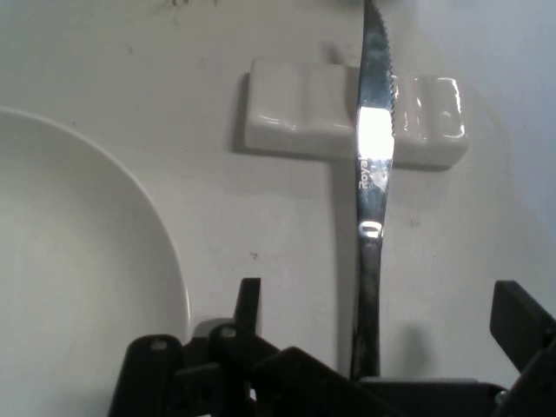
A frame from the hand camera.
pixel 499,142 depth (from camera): 269 millimetres
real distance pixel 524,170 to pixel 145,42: 199 millimetres
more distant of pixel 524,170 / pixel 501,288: pixel 524,170
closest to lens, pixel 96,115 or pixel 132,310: pixel 132,310
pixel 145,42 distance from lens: 262 millimetres
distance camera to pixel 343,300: 231 millimetres
